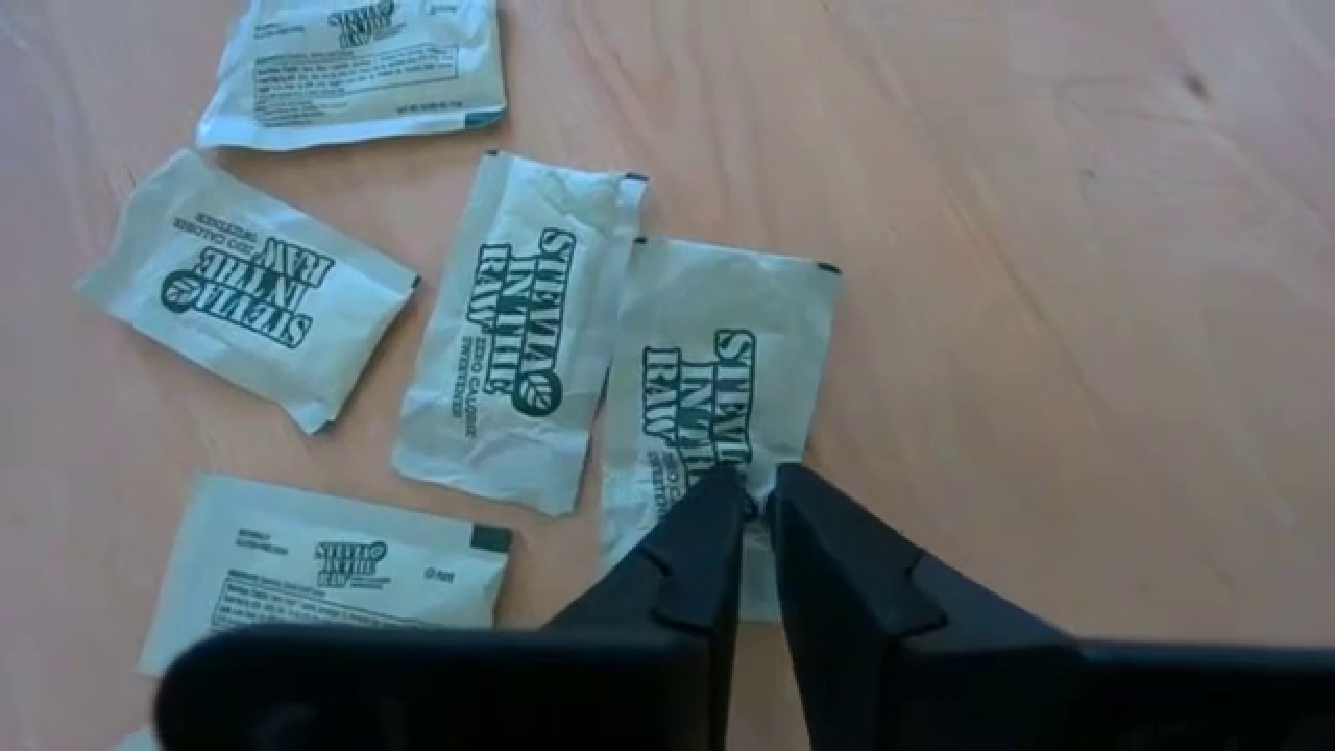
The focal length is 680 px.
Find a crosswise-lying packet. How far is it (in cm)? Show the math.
Position in the image: (724, 309)
Edges: (608, 397), (808, 428)
Size in pixels = √((808 − 608)² + (428 − 397)²) = 202 px
Actual size ≈ 3.3 cm
Distance = focal length × actual size / size in pixels = 680 × 3.3 / 202 = 11.1 cm
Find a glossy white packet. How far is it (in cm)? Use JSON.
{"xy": [345, 71], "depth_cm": 12.6}
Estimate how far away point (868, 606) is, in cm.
6.4
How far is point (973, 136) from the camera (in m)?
0.113
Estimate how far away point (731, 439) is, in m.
0.108
